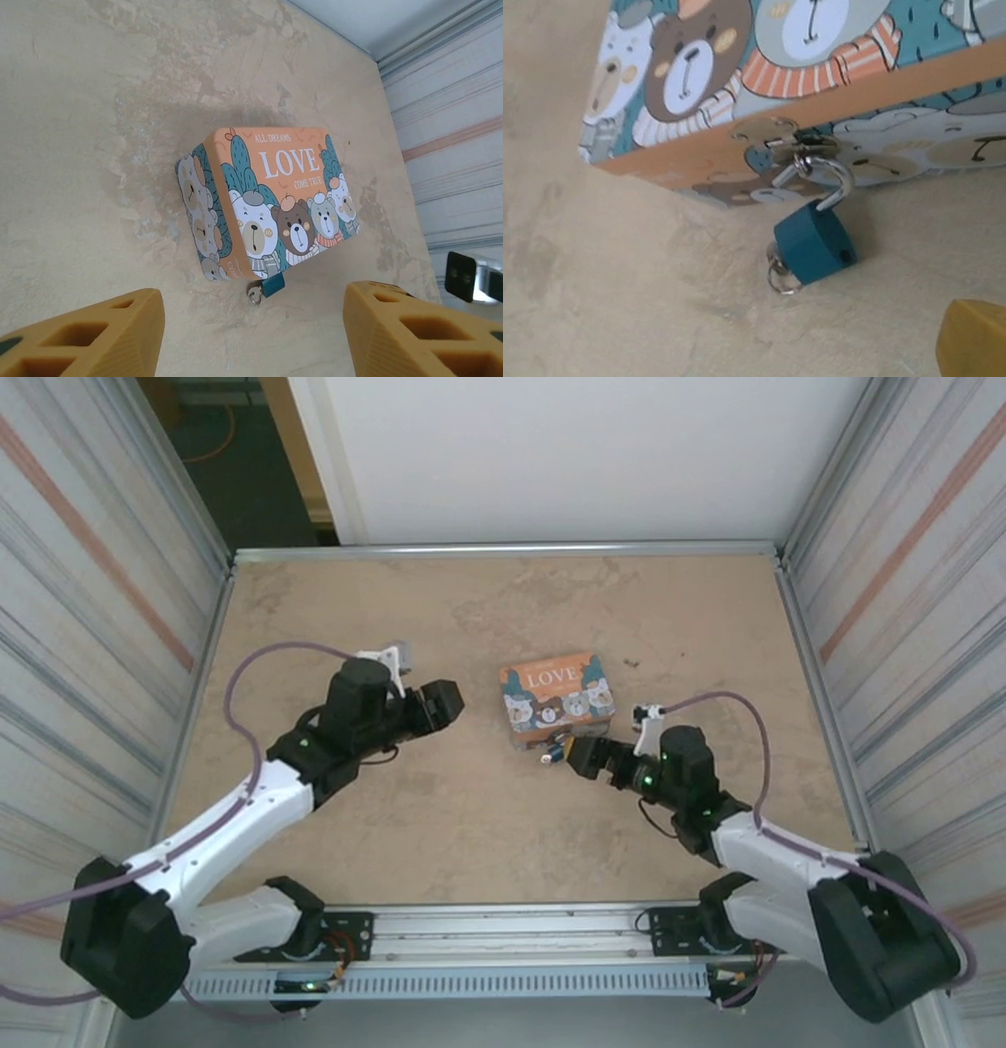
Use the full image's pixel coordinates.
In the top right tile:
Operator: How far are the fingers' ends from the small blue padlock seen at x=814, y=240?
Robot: Approx. 8.1 cm
